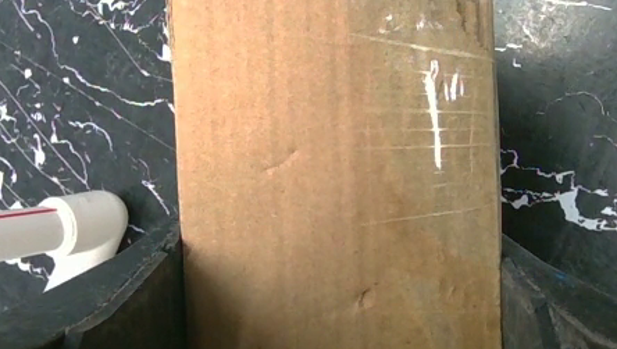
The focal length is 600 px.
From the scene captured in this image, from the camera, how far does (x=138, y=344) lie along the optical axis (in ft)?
0.321

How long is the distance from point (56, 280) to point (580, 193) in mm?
298

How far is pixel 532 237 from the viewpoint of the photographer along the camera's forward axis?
10.52 inches

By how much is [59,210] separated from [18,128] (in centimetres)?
11.9

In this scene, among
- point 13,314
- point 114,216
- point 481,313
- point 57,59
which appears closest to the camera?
point 13,314

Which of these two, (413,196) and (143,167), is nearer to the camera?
(413,196)

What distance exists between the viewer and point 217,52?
115 mm

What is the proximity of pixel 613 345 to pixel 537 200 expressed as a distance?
20.9 centimetres

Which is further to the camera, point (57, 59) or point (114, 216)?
point (57, 59)

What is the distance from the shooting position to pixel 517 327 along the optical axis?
100mm

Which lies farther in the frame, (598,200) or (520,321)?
(598,200)

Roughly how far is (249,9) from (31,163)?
0.349 meters

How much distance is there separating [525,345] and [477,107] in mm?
42

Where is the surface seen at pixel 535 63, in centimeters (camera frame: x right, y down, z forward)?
(10.1, -4.9, 26.0)

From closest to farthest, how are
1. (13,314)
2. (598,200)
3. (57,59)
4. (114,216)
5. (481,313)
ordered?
(13,314)
(481,313)
(598,200)
(114,216)
(57,59)

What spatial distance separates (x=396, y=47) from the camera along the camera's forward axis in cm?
10.9

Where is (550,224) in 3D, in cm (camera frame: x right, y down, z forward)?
(10.8, 2.2, 26.3)

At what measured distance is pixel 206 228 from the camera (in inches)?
4.61

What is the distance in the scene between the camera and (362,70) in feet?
0.360

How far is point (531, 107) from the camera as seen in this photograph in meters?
0.262

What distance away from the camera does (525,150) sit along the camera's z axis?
26.5cm

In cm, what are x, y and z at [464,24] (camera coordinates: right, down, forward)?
(2.9, -2.7, 10.7)
